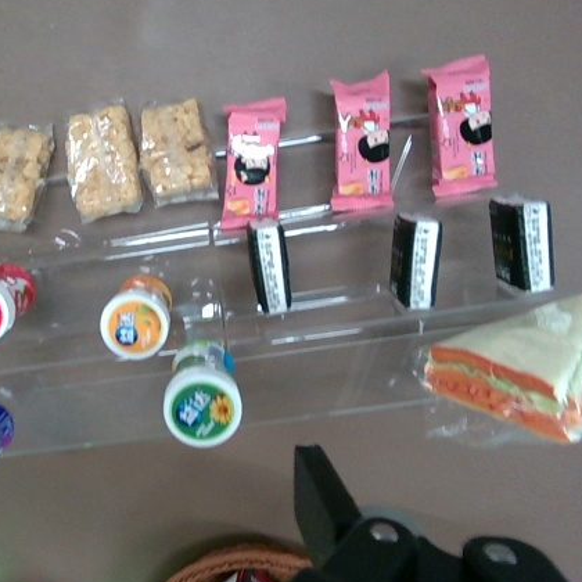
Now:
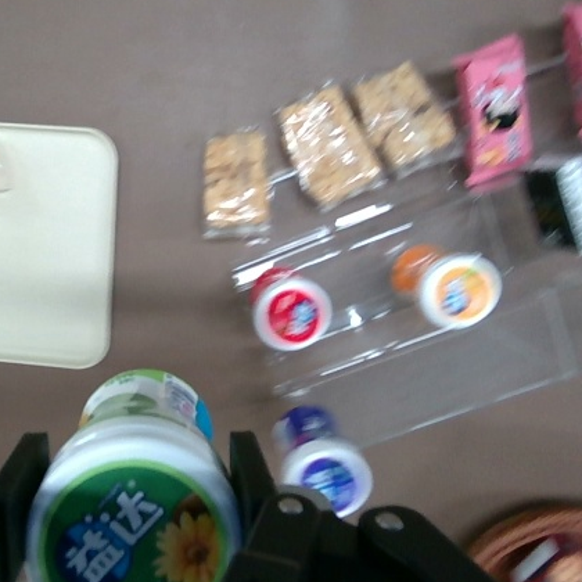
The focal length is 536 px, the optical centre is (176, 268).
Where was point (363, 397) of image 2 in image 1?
[109, 407]
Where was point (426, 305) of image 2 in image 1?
[102, 330]
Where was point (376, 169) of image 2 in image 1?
[135, 193]
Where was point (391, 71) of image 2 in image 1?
[178, 103]
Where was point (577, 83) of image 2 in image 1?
[335, 156]
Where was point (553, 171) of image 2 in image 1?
[256, 230]
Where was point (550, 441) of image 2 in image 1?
[275, 486]
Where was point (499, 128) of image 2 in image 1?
[250, 180]
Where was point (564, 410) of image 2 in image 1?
[292, 460]
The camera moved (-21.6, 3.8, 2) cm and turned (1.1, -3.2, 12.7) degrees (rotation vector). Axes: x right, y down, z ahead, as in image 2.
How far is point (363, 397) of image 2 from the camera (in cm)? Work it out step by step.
Match in image 1: (109, 407)
Lens distortion: small
With the camera's turn undone = (109, 407) rotated by (-1.1, 3.2, -12.7) degrees = (172, 425)
Parallax in x = 172 − 363 = -191 px
Pixels from centre = 172 − 176 = -4 px
Depth = (focal length × move right − pixels from centre × move ahead) / parallax = (536 × (-21.6) − (-4) × 2) / (-191) = (-11577.6 − (-8)) / (-191) = -11569.6 / (-191) = 60.6 cm
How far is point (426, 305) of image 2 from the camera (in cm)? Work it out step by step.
Match in image 1: (102, 330)
Lens distortion: small
With the camera's turn undone = (102, 330) rotated by (-1.1, 3.2, -12.7) degrees = (148, 351)
Parallax in x = 148 − 426 = -278 px
Pixels from centre = 148 − 176 = -28 px
Depth = (focal length × move right − pixels from centre × move ahead) / parallax = (536 × (-21.6) − (-28) × 2) / (-278) = (-11577.6 − (-56)) / (-278) = -11521.6 / (-278) = 41.4 cm
